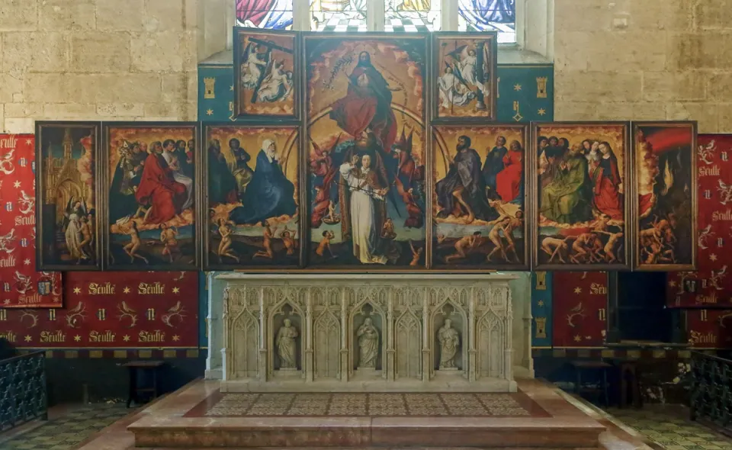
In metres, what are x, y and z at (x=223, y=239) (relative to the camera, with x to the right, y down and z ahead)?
(-1.49, 0.15, 7.64)

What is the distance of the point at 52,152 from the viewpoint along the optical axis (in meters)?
7.54

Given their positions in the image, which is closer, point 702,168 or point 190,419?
point 190,419

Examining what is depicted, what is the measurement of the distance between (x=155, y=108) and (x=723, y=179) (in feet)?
24.0

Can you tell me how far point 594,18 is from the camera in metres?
9.49

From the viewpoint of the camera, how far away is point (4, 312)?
9.31 meters

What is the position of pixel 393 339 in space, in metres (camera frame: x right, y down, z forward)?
(0.30, 1.22, 7.86)

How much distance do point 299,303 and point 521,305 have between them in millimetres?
2762

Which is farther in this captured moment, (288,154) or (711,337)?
(711,337)

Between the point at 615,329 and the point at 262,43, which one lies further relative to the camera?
the point at 615,329

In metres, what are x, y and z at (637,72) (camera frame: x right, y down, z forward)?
(3.50, -1.97, 9.46)

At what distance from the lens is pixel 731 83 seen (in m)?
9.43

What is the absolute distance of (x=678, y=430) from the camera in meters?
8.02

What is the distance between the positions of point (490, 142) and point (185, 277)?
4318 mm

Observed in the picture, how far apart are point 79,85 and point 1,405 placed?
13.2ft

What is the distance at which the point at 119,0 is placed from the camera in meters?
9.45

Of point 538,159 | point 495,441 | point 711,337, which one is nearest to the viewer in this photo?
point 495,441

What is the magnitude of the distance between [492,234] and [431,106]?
1477 millimetres

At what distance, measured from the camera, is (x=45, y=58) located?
937cm

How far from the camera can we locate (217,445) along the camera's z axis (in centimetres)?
647

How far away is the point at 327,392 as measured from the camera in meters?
7.75

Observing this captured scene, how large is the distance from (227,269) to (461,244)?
2.47 metres

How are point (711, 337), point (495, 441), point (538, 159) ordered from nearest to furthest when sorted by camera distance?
point (495, 441) → point (538, 159) → point (711, 337)
